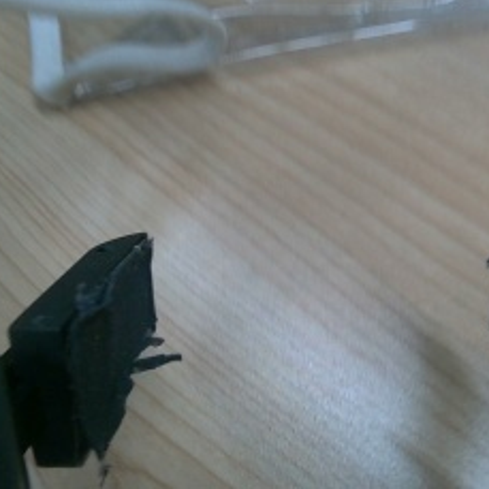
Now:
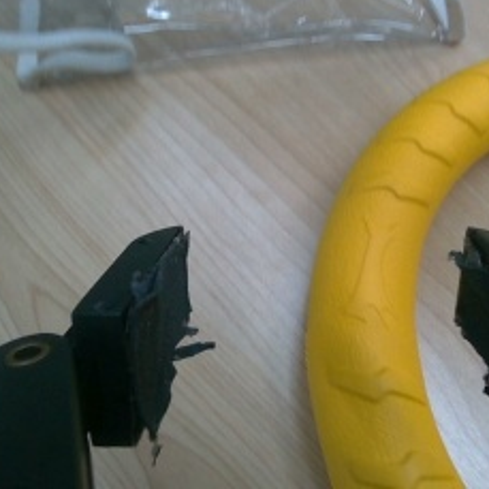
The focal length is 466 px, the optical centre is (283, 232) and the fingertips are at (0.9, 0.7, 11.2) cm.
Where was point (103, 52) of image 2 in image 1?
[172, 43]
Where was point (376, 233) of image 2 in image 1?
out of view
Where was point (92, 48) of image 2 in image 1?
[162, 29]
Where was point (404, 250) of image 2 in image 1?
out of view
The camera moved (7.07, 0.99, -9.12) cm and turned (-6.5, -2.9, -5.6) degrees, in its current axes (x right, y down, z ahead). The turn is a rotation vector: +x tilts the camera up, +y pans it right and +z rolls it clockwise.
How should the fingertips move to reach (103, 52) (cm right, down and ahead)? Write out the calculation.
In image 1: (172, 43)
Lens distortion: small
Without the rotation = (172, 43) rotated by (6.5, 2.9, 5.6) degrees = (214, -29)
Shift in x = 214 - 103 = 111 px
Pixels from centre = 214 - 283 = -69 px
Depth = (focal length * move right - pixels from centre * move ahead) / shift = (466 * 7.07 - (-69) * (-9.12)) / 111 = (3294.62 - 629.28) / 111 = 2665.34 / 111 = 24.0 cm
Right of the camera = (x - centre x) * depth / focal length = (103 - 283) * 24.0 / 466 = -9.3 cm
Down from the camera = (y - centre y) * depth / focal length = (52 - 232) * 24.0 / 466 = -9.3 cm
From the fingertips = (right, down, depth) - fingertips = (-9.3, -9.3, 24.0) - (0.9, 0.7, 11.2) = (-10.2, -10.0, 12.8) cm
If I closed now, would that point be between the fingertips? no
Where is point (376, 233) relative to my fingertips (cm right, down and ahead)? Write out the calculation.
In image 1: out of view, so can't triangulate
Depth ~ 17.1 cm
Right of the camera = (x - centre x) * depth / focal length = (376 - 283) * 17.1 / 466 = 3.4 cm
Down from the camera = (y - centre y) * depth / focal length = (233 - 232) * 17.1 / 466 = 0.0 cm
From the fingertips = (right, down, depth) - fingertips = (3.4, 0.0, 17.1) - (0.9, 0.7, 11.2) = (2.5, -0.7, 5.9) cm
If I closed now, would that point be between the fingertips? no
